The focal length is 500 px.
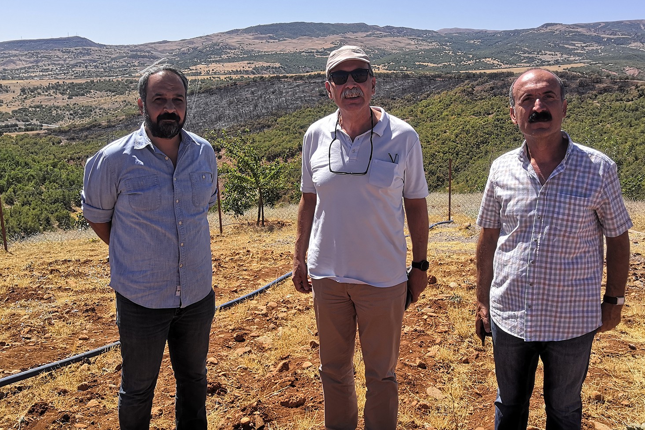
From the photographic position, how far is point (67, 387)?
11.8ft

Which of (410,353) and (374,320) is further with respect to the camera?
(410,353)

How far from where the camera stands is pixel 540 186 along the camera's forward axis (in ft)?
6.37

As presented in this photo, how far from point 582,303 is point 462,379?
1844mm

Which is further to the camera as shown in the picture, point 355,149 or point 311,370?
point 311,370

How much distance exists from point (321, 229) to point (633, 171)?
23.8 meters

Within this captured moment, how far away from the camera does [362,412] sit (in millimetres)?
3201

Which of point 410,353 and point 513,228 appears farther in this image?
point 410,353

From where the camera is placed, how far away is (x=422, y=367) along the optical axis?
12.3ft

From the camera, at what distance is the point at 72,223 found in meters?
18.6

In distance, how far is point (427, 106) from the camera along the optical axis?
150 ft

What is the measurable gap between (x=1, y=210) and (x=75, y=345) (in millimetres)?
6392

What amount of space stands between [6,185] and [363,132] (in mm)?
26699

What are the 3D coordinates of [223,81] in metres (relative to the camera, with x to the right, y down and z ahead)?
(-13.20, -17.92, 68.51)

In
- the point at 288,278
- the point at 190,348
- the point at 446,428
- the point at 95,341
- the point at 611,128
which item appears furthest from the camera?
the point at 611,128

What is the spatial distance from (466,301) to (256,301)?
2.29m

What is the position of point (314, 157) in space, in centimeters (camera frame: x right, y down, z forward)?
(-4, -27, 237)

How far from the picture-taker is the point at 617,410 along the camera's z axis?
3052mm

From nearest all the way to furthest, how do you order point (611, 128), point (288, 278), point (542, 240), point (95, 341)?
point (542, 240) < point (95, 341) < point (288, 278) < point (611, 128)

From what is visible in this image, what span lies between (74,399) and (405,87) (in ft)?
181

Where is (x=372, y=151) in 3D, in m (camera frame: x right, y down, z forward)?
(0.22, -0.28, 2.20)

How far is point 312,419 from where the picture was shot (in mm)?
2981

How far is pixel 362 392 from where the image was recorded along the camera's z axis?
339 cm
